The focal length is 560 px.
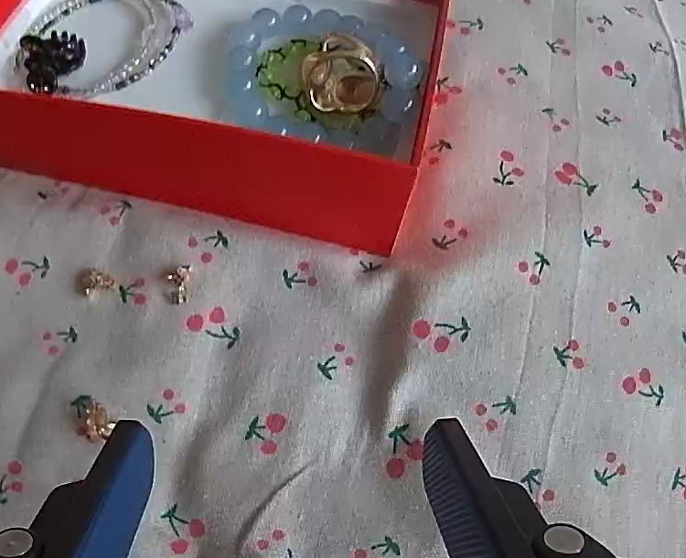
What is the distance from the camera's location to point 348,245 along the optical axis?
0.199 m

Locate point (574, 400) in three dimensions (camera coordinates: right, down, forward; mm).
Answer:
(80, 41, 178)

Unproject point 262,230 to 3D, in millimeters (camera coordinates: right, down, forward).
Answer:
(-29, -18, 201)

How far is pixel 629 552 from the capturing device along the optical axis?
158 mm

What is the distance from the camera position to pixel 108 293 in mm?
190

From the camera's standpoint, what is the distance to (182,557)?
15.4 centimetres

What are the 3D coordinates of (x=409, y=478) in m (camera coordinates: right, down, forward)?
(0.022, 0.063, 0.169)

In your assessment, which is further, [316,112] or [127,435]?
[316,112]

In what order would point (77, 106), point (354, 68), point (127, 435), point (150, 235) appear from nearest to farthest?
point (127, 435) < point (77, 106) < point (354, 68) < point (150, 235)

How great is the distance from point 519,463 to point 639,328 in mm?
70

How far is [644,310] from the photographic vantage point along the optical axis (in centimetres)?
19.2

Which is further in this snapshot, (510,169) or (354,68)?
(510,169)

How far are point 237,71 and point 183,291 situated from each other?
0.078 meters

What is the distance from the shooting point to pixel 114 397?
0.576ft

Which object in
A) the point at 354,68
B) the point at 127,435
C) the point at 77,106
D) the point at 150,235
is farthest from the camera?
the point at 150,235

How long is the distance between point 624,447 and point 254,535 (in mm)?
128

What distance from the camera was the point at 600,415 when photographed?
17.7cm

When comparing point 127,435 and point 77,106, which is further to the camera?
point 77,106

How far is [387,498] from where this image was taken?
0.543ft

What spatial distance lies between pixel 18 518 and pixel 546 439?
0.589 feet

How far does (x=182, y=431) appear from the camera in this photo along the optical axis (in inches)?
6.85

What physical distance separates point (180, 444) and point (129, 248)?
2.91 inches

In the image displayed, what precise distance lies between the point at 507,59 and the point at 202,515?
0.739ft
